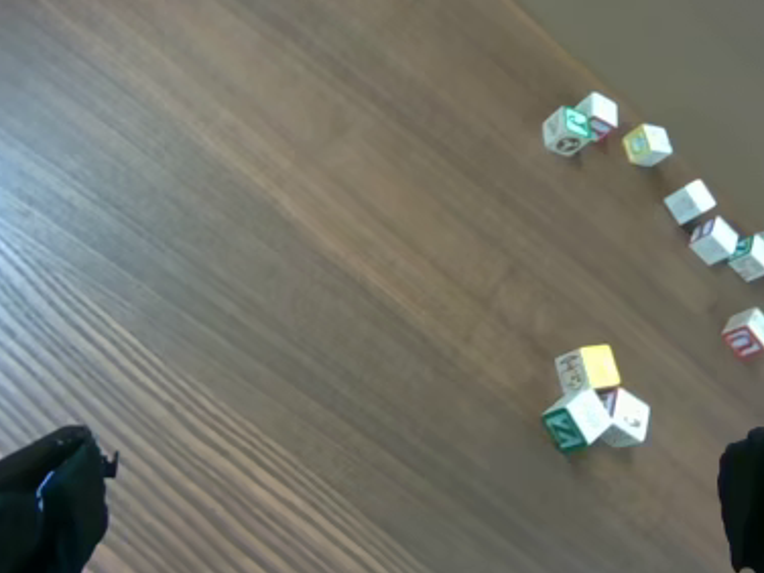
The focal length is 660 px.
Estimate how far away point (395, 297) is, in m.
0.449
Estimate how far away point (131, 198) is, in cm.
38.8
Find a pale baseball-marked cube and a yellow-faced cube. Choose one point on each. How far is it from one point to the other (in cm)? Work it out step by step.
Pale baseball-marked cube: pixel (576, 419), depth ≈ 44.2 cm
Yellow-faced cube: pixel (584, 366), depth ≈ 46.7 cm
Difference across the image ≈ 3.2 cm
Depth difference = 46.7 - 44.2 = 2.5 cm
Distance = √(difference across the image² + depth difference²) = √(3.2² + 2.5²) = 4.1 cm
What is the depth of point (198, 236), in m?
0.398
